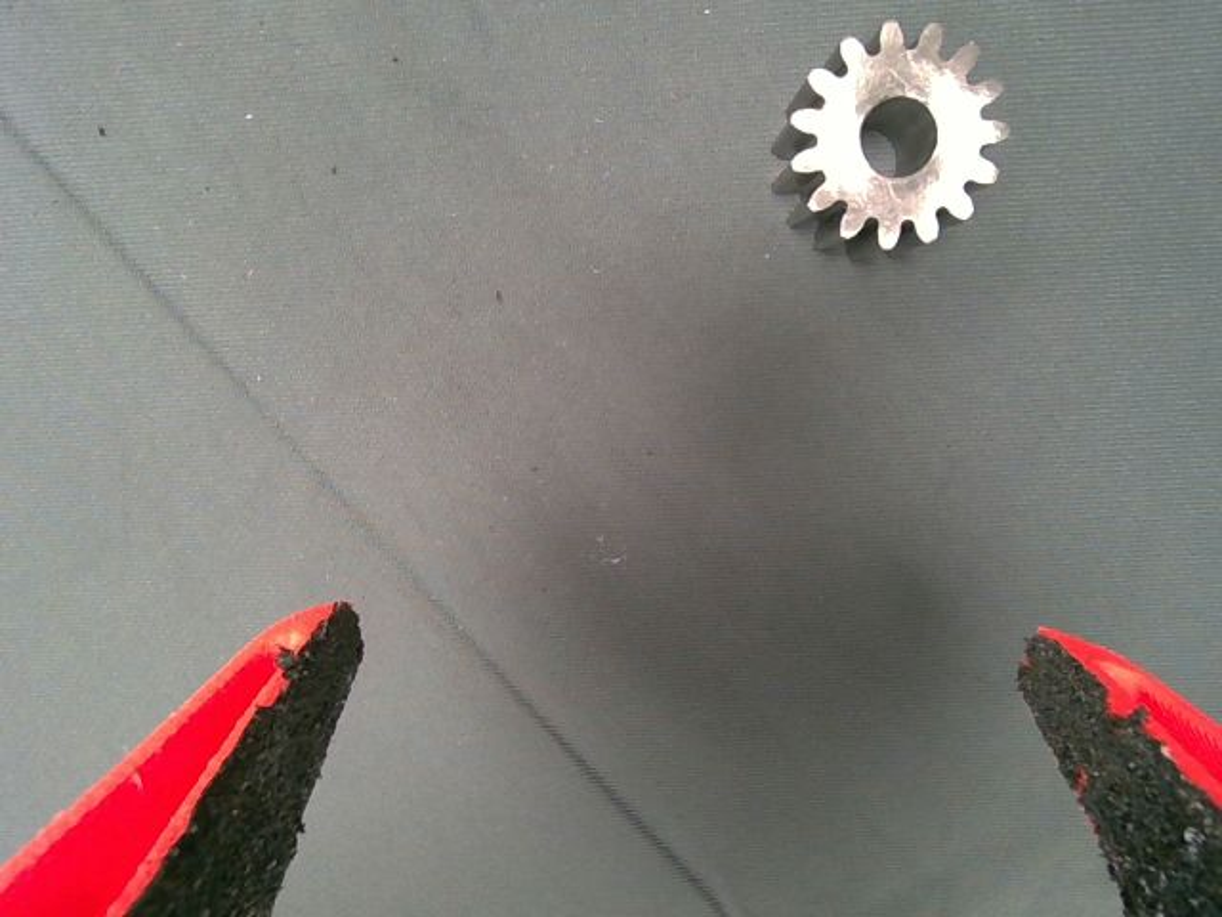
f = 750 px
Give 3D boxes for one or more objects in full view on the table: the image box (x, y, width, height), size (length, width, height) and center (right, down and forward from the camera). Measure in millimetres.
1. silver metal gear: [789, 21, 219, 229], [39, 39, 25], [56, -64, 154] mm

